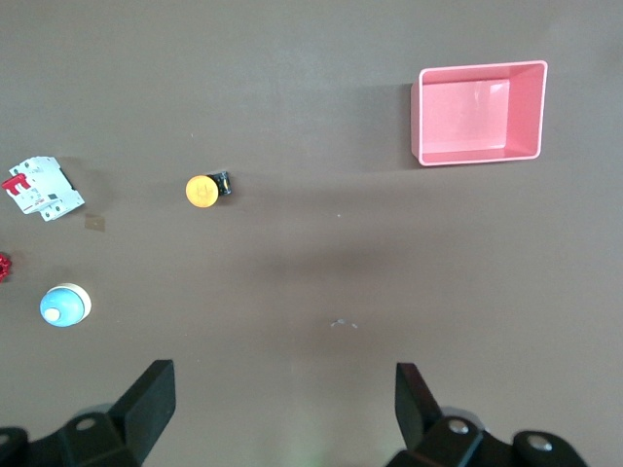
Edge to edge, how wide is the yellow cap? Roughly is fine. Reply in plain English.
The yellow cap is roughly 4 cm across.
